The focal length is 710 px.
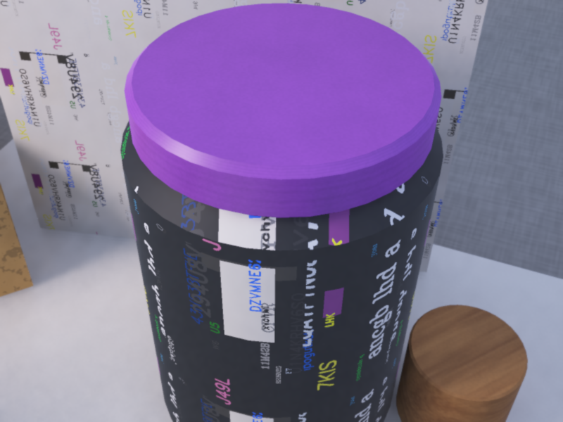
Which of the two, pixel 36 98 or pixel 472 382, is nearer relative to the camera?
pixel 472 382

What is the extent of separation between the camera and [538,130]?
0.388 metres

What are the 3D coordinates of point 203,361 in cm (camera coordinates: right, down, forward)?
(-2.2, 4.2, 19.7)

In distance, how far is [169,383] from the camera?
22.6cm

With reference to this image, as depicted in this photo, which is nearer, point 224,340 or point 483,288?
point 224,340

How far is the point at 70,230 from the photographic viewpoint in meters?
0.323

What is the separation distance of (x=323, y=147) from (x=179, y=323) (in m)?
0.069

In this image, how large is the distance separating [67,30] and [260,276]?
13.7 cm

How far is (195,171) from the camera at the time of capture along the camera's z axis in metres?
0.154

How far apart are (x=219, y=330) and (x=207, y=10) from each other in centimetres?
11.3

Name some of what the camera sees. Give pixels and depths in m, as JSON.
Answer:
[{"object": "cylinder", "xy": [460, 367], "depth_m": 0.229}]

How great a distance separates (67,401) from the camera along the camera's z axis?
10.19 inches

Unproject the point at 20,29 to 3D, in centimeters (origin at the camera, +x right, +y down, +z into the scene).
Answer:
(-9.4, -6.5, 25.4)

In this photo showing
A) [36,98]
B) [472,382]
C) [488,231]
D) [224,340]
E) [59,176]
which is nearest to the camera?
[224,340]

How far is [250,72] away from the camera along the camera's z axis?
0.579ft

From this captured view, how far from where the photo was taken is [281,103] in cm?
16.7

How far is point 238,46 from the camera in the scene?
18.6 centimetres

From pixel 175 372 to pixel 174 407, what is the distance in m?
0.026
